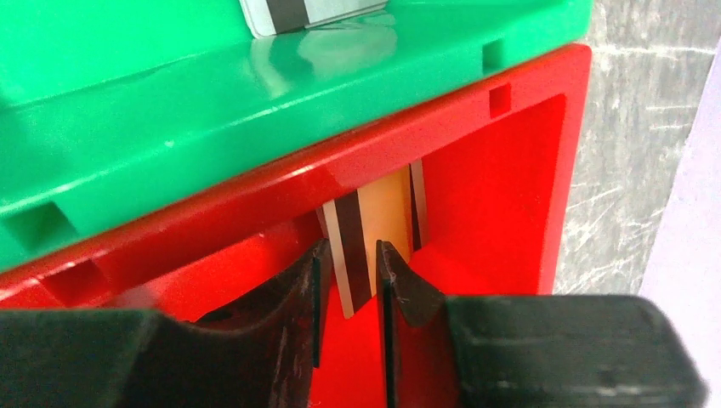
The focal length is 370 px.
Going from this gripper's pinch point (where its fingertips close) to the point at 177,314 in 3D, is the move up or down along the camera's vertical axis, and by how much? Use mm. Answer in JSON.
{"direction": "down", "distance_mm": 27}

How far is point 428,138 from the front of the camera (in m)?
0.079

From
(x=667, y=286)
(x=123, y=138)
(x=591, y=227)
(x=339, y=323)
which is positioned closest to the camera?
(x=123, y=138)

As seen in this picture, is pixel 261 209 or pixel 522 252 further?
pixel 522 252

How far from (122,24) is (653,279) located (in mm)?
555

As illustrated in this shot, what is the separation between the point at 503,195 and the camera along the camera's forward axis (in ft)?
0.446

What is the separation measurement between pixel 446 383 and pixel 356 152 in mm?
44

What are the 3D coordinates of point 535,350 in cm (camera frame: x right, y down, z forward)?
(1.4, 1.2, 3.1)

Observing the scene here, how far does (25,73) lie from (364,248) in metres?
0.128

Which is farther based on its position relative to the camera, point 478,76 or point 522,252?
point 522,252

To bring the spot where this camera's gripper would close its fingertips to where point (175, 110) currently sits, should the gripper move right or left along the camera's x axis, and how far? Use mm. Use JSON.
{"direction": "left", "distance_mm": 31}

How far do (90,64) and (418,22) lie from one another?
96 mm

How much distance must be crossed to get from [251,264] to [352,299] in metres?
0.049

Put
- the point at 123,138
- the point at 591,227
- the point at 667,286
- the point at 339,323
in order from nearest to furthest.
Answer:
the point at 123,138 → the point at 339,323 → the point at 591,227 → the point at 667,286

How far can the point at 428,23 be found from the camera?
3.91 inches

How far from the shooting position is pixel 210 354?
46 millimetres

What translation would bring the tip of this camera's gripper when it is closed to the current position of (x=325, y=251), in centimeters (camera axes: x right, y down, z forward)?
(-1.0, 0.0, -1.0)

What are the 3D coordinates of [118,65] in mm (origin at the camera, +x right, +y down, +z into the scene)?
(-75, -41, 110)

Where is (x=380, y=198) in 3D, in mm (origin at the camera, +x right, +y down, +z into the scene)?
(6, -2, 166)

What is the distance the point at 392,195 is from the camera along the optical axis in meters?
0.170

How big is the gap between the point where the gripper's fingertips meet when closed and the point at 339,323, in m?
0.046

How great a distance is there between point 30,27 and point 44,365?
110mm

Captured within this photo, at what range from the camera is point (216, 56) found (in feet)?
0.367

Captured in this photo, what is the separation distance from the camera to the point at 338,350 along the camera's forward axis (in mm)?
163

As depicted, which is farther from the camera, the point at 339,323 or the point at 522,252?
the point at 339,323

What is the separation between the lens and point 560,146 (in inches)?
4.22

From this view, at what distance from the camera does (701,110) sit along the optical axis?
33.2cm
